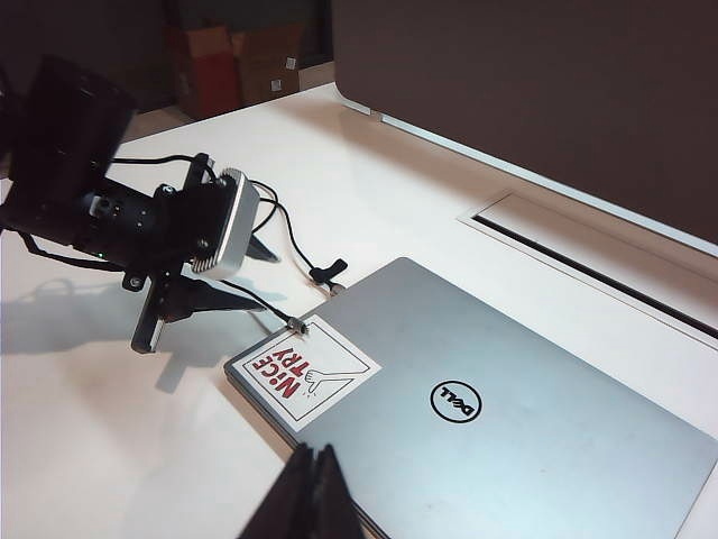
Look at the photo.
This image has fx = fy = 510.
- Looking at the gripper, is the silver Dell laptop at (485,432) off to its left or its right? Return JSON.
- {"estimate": "right"}
